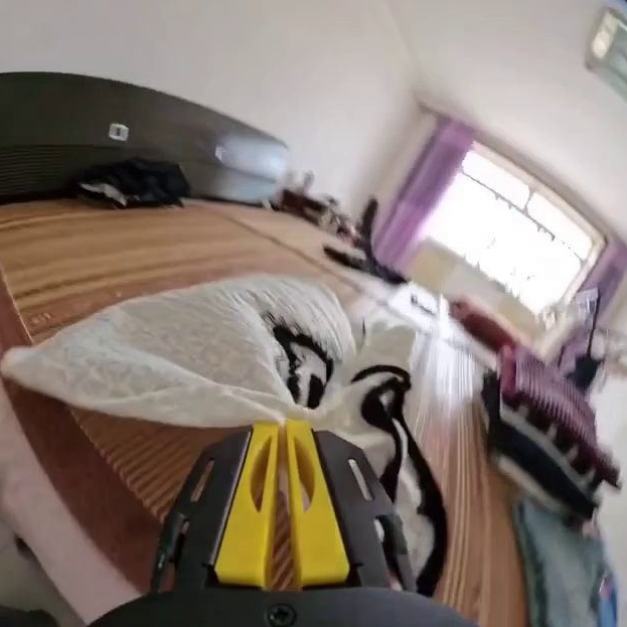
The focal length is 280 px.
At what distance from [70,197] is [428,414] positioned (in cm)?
175.7

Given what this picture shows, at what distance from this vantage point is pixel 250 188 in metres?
2.348

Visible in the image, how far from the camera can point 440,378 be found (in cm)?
81.5

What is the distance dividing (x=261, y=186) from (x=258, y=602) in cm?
274.8

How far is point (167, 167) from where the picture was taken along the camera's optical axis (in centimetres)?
113.7

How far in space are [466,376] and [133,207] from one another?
1.531 m

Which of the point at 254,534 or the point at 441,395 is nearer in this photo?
the point at 254,534

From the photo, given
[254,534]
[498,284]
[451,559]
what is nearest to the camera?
[254,534]

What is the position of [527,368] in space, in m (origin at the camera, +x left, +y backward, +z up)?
(-0.649, -0.715, -0.121)

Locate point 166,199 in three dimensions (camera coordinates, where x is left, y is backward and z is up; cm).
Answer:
(66.1, -120.8, 57.0)

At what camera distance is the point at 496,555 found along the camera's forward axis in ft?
1.007

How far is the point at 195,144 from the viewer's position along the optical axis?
5.531 feet

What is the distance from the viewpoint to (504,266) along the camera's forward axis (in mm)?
4378

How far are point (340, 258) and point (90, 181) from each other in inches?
54.38

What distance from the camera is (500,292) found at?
14.550ft

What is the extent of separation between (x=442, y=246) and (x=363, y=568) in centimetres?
529.2

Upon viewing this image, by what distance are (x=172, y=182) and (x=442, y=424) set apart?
1.398m

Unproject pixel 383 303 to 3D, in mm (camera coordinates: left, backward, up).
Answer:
(-314, -1275, 53)

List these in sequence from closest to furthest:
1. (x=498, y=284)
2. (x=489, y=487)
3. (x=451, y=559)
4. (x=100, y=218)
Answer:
(x=451, y=559)
(x=489, y=487)
(x=100, y=218)
(x=498, y=284)

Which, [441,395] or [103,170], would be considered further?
[103,170]

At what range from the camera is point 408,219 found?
15.024 feet

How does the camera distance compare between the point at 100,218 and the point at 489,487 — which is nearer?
the point at 489,487

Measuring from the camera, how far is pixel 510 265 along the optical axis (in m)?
4.334
